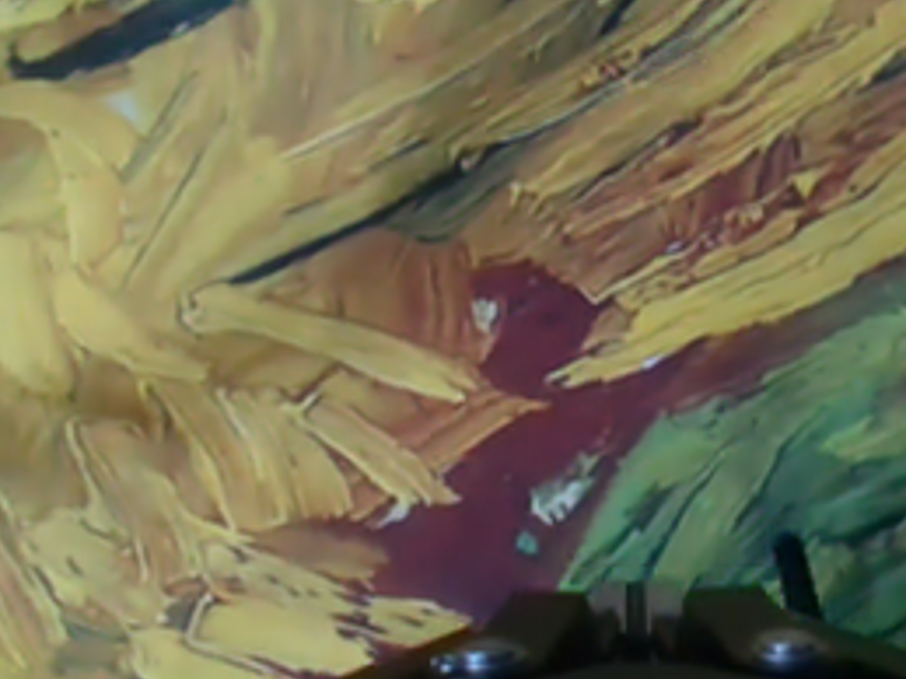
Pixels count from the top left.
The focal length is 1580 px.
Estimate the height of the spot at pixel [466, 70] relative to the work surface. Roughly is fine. The spot at pixel [466, 70] is 0 in above the work surface.
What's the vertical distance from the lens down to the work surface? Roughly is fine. The camera is 12 in above the work surface.
